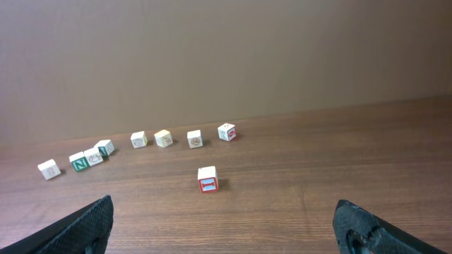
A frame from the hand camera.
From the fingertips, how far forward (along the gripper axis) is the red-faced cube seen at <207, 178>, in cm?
Approx. 23.0 cm.

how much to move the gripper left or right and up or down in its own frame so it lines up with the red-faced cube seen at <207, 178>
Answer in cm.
It's 2.7 cm to the left and 16.0 cm down in the gripper's frame.

